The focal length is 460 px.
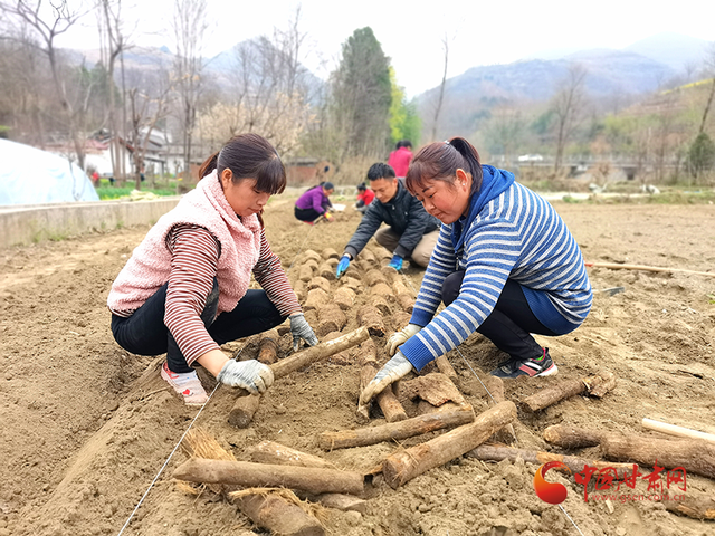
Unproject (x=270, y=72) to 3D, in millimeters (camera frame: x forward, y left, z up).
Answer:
(23766, 4439, 10051)

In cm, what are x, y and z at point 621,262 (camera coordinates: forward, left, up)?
(608, -346, 7)

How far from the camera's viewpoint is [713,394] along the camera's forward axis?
104 inches

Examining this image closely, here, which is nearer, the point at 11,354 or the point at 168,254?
the point at 168,254

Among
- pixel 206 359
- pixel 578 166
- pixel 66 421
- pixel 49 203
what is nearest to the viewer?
pixel 206 359

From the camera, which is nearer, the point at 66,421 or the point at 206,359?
the point at 206,359

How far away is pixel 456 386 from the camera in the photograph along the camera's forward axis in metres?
2.33

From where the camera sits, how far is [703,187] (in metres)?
19.8

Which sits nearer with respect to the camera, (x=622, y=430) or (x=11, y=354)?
(x=622, y=430)

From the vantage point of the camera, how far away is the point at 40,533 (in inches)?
63.4

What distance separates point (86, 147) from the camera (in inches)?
601

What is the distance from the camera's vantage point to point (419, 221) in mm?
5223

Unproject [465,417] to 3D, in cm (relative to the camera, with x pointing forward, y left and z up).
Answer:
(194, -45, -62)

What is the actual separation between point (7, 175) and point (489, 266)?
10492mm

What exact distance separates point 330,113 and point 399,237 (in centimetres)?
2411

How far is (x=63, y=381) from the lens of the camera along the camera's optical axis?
8.70 feet

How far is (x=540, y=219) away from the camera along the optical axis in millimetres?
2258

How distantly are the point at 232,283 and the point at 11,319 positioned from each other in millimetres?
2374

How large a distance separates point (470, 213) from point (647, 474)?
1.29 m

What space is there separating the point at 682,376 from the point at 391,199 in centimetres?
311

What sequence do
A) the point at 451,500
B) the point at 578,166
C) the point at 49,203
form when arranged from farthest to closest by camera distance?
the point at 578,166 → the point at 49,203 → the point at 451,500

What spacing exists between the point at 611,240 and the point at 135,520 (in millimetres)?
8151

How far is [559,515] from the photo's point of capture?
1517mm
